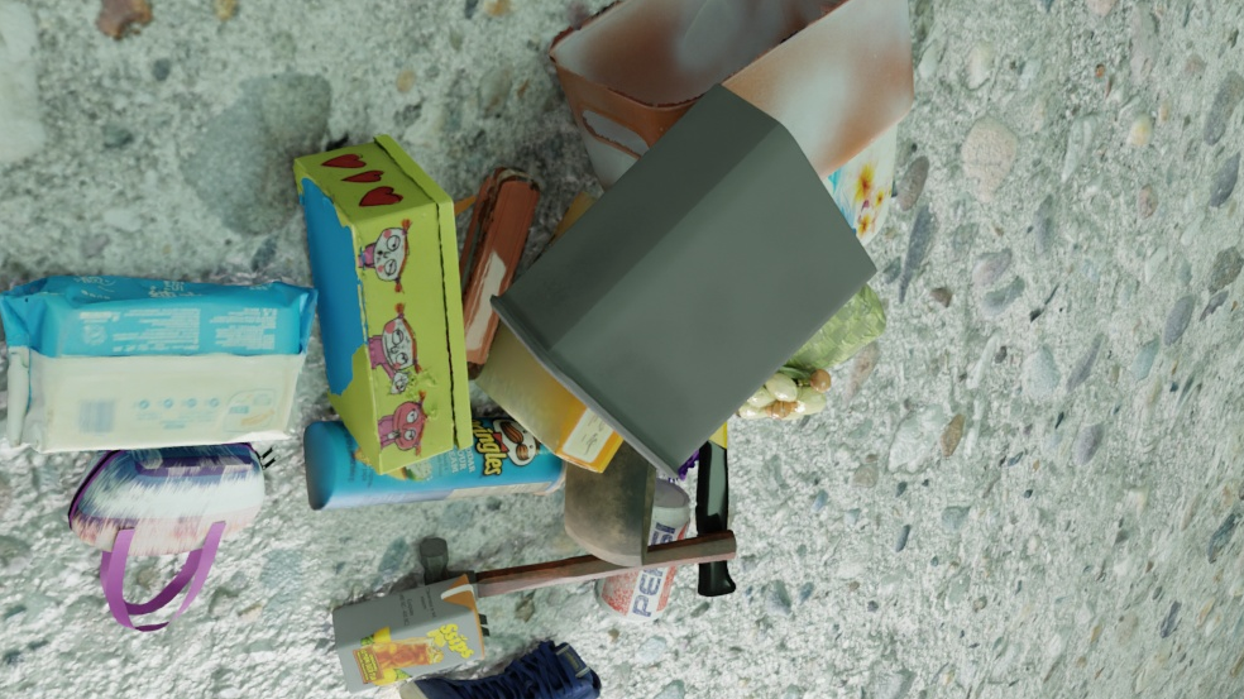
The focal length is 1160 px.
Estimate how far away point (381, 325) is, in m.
0.813
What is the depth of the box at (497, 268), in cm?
95.7
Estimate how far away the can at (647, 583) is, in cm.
119.4
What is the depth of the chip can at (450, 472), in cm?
98.4
